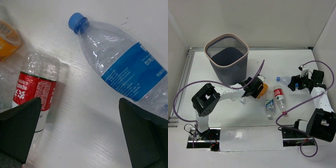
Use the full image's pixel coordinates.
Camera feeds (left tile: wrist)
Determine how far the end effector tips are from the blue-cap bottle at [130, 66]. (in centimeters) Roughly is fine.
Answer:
Approx. 10 centimeters
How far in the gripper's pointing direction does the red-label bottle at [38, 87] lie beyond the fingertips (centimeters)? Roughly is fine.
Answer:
Approx. 5 centimeters
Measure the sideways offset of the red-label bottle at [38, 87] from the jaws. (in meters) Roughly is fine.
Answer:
Left: 0.07 meters
